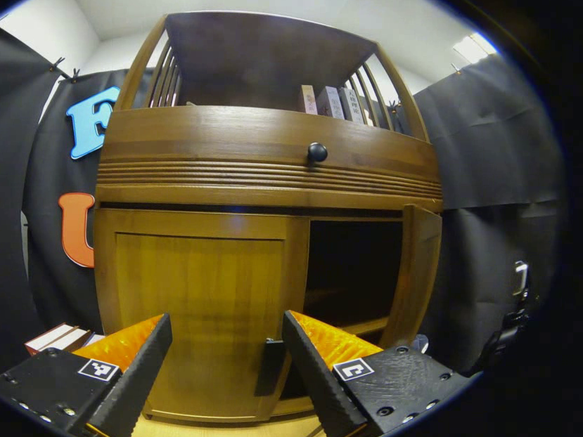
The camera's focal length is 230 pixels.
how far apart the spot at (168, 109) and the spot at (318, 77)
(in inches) 22.7in
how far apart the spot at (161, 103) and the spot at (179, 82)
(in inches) 8.4in
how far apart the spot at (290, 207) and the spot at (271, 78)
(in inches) 22.9in
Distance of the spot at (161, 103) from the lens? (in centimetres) 39.8cm
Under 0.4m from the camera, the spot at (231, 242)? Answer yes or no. yes
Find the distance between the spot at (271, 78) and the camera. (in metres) 0.584m
